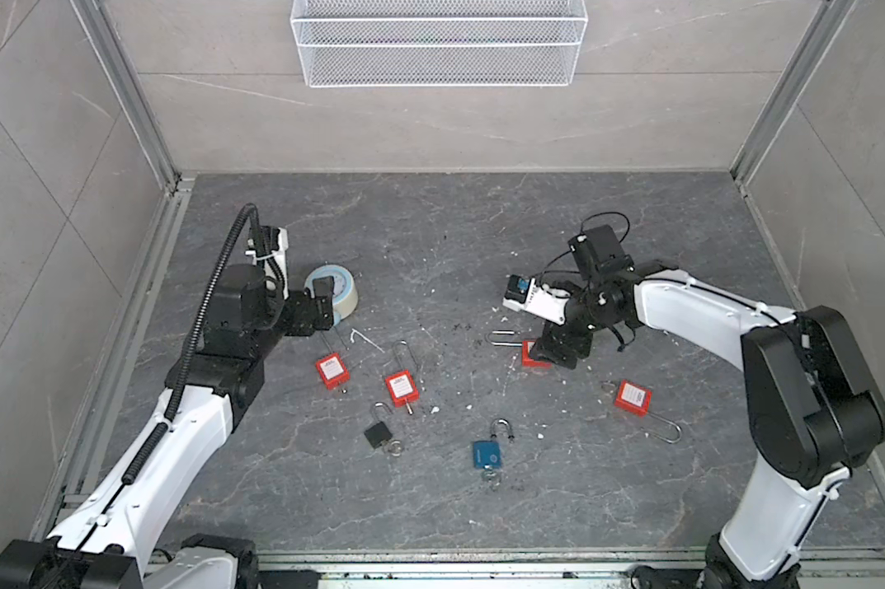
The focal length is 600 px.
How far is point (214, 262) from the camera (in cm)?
109.6
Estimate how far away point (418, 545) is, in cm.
79.8
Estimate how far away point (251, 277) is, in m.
0.647
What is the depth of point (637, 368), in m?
0.962
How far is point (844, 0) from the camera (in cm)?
95.2
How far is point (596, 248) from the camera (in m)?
0.791
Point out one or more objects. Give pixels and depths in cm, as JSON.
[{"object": "small black padlock", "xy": [378, 433], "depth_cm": 89.3}, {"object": "white wire mesh basket", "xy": [536, 30], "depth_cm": 91.9}]
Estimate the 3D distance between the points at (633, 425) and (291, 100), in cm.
81.5
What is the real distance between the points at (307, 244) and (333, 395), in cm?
31.0
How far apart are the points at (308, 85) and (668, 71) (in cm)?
64.3
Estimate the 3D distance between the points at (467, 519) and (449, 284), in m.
0.385
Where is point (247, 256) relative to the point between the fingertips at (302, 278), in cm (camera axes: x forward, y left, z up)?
-12.2, 4.2, 3.7
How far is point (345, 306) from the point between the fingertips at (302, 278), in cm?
14.7
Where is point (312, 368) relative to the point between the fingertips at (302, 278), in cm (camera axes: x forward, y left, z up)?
9.9, 0.5, -15.3
